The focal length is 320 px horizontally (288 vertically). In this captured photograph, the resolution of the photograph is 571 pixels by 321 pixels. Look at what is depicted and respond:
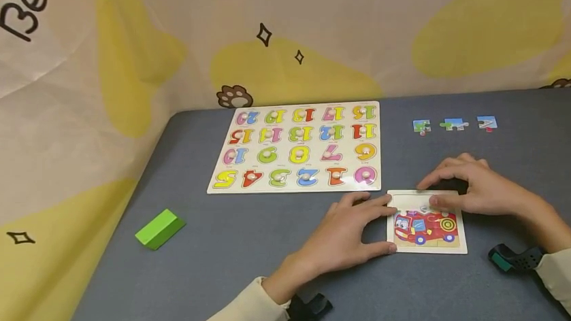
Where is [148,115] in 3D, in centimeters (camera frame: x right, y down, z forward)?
(-23.9, -8.9, 63.4)

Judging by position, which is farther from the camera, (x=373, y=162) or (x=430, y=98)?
(x=430, y=98)

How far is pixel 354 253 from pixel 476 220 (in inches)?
7.63

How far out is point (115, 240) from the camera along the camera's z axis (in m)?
0.59

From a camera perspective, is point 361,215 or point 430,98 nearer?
point 361,215

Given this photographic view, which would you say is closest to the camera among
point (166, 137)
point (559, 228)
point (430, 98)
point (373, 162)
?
point (559, 228)

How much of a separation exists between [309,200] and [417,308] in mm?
236

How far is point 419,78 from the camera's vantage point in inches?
22.17

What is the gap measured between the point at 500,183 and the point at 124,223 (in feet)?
1.97

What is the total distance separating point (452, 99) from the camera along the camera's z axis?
0.58 metres

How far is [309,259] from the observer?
38.3 centimetres

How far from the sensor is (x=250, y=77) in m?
0.65

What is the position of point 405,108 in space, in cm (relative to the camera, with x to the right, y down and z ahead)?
(23.1, -11.3, 59.4)

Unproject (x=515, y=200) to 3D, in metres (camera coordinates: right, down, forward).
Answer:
(0.281, 0.055, 0.351)

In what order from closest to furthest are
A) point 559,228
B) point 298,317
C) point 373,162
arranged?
point 559,228 → point 298,317 → point 373,162

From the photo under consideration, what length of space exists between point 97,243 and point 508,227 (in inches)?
24.93

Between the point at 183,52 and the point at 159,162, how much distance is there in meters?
0.23

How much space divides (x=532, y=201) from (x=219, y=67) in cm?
57.1

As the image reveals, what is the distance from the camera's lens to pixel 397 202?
1.567ft

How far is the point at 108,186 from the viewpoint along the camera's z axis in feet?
1.86

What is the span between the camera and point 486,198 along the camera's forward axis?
14.68 inches

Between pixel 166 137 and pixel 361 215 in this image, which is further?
pixel 166 137

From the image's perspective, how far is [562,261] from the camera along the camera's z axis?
305 mm
